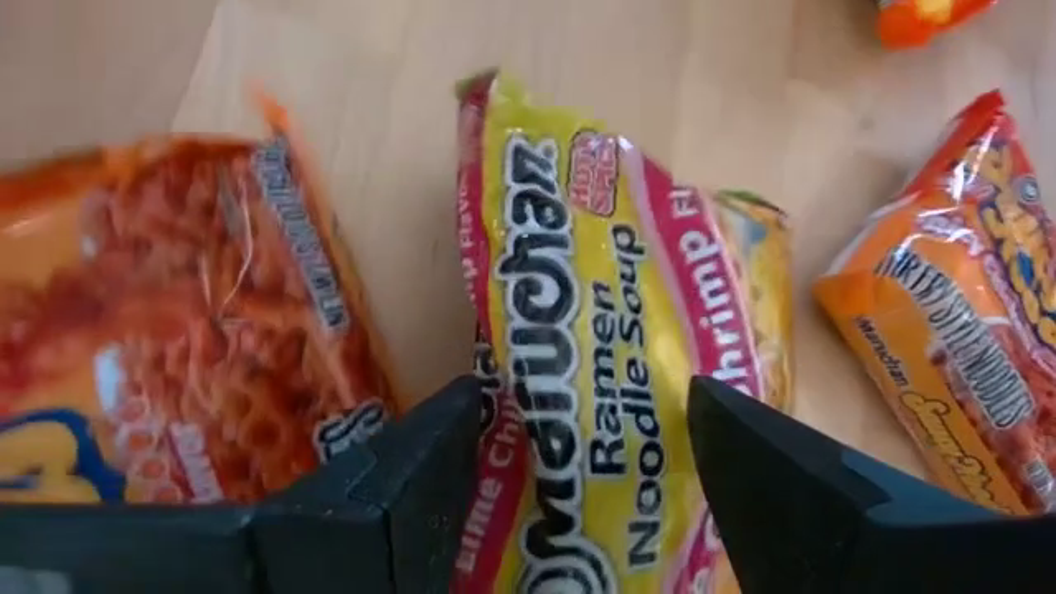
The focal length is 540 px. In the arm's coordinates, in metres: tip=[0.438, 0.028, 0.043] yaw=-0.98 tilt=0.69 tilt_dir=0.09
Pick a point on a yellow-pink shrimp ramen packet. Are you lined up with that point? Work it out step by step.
Yellow-pink shrimp ramen packet: pixel (603, 314)
Spot straight below the gripper: (582, 396)
Error right in the picture ≈ -0.001 m
Error up in the picture ≈ 0.015 m
Picture right, in the arm's axes = (cos(yaw), sin(yaw)) = (cos(-0.98), sin(-0.98)) = (0.557, -0.830)
Picture up, in the arm's axes = (-sin(yaw), cos(yaw)) = (0.830, 0.557)
Move = error right × picture right + error up × picture up = -0.001 × (0.557, -0.830) + 0.015 × (0.830, 0.557) = (0.012, 0.009) m
Target = tip + move = (0.438, 0.028) + (0.012, 0.009) = (0.450, 0.037) m
Length of the move = √(0.012² + 0.009²) = 0.015 m
Lined up (within 0.02 m)? 0.015 < 0.02, so yes
